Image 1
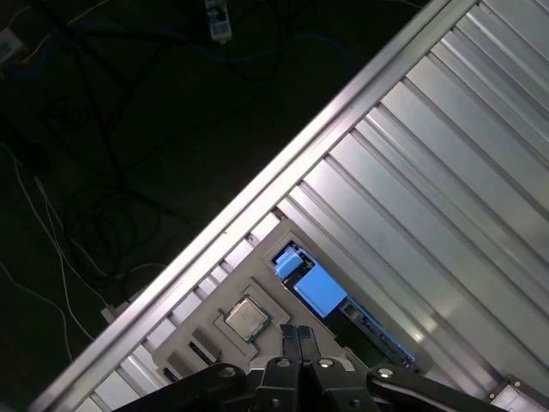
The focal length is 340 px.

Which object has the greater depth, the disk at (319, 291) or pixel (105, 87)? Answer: Pixel (105, 87)
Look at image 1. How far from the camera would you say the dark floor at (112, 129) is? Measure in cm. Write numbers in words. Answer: One hundred twenty-two centimetres
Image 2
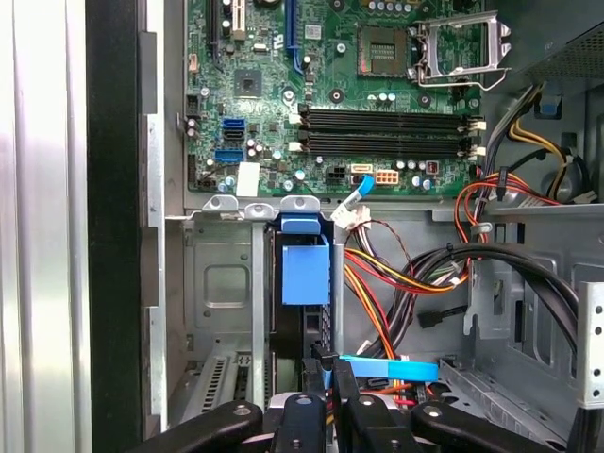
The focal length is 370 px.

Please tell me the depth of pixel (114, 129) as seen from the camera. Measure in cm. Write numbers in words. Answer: Fourteen centimetres
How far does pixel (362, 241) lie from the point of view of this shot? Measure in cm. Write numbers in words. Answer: Thirty-one centimetres
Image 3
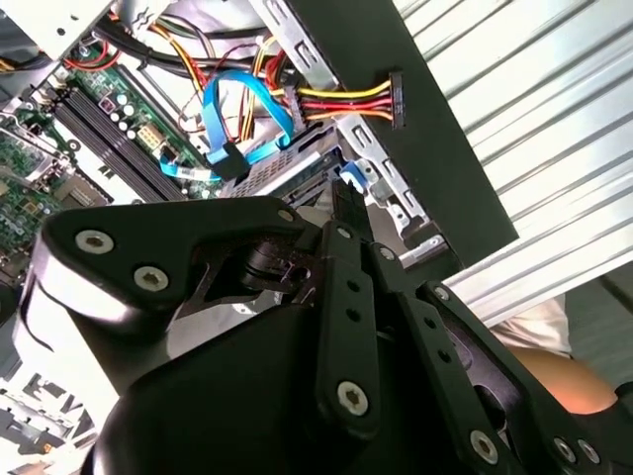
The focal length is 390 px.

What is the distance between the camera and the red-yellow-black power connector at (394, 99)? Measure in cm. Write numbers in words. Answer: Seventeen centimetres
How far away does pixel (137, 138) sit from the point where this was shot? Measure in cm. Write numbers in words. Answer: Thirty-five centimetres
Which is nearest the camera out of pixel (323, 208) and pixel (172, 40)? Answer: Pixel (323, 208)
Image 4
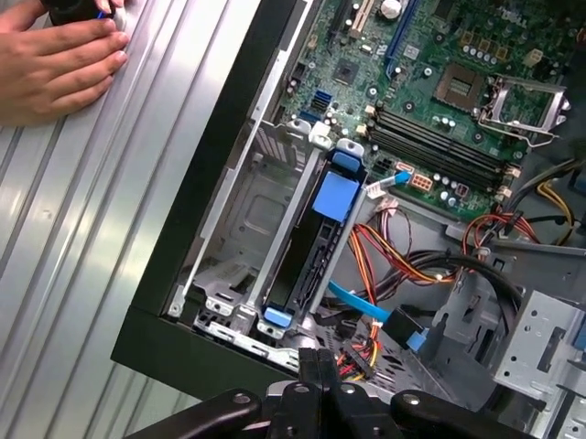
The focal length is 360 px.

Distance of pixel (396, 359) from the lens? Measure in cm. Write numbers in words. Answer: Thirty-five centimetres
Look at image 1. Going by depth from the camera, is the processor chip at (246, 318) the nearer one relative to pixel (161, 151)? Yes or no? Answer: Yes
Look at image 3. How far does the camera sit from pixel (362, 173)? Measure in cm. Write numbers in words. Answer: Twenty-two centimetres
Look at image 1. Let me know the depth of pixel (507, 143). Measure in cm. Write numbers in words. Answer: Thirty-six centimetres
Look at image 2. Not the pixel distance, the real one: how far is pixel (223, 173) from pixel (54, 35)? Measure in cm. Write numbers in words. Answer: Seventeen centimetres
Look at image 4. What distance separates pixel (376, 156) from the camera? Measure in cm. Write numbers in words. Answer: Thirty-seven centimetres
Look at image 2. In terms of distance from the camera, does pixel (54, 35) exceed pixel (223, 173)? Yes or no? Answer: No
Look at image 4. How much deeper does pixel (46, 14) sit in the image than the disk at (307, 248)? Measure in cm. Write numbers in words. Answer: Fourteen centimetres
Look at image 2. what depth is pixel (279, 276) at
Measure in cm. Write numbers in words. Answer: Seventeen centimetres
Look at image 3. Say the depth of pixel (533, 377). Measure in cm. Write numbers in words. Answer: Ten centimetres
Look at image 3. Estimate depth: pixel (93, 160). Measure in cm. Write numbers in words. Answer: Thirty-seven centimetres
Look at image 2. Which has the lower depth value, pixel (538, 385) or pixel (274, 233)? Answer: Pixel (274, 233)
